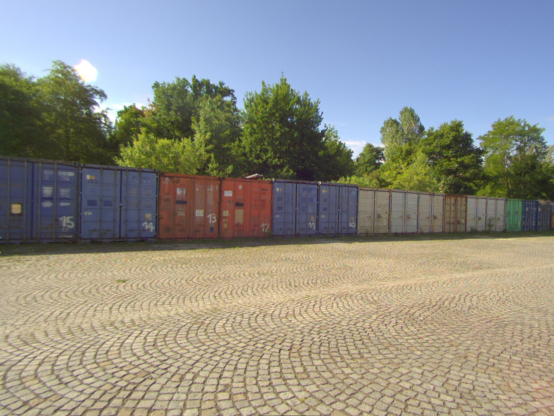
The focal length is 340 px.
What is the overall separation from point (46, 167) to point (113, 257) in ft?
15.7

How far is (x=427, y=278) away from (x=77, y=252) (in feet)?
29.8

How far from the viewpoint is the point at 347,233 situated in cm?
1770

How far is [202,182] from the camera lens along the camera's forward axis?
13882mm

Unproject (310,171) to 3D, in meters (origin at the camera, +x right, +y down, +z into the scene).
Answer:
(4.01, -4.19, 41.03)

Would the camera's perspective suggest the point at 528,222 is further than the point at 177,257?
Yes

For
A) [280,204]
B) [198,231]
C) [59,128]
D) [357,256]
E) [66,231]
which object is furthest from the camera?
[59,128]

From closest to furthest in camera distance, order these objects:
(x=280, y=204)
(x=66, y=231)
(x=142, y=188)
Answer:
(x=66, y=231) < (x=142, y=188) < (x=280, y=204)

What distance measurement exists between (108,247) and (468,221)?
22.2m

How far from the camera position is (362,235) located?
16.9m

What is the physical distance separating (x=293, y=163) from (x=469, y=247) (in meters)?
24.1

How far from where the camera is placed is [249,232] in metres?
14.9

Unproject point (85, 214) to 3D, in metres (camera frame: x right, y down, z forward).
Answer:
(-6.56, 0.22, 11.92)

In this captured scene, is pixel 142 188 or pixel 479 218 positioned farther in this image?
pixel 479 218

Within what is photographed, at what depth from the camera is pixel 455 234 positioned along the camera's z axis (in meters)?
19.4

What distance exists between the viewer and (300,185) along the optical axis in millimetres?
16208

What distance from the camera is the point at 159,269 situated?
7.71 metres

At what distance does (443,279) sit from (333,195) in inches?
399

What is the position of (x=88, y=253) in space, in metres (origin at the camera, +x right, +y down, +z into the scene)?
(-5.08, 1.18, 9.40)

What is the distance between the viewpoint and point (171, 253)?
31.7 feet

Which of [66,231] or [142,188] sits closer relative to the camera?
[66,231]

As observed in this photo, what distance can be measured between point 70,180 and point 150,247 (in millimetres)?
3648

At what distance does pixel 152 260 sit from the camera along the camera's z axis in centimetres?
872
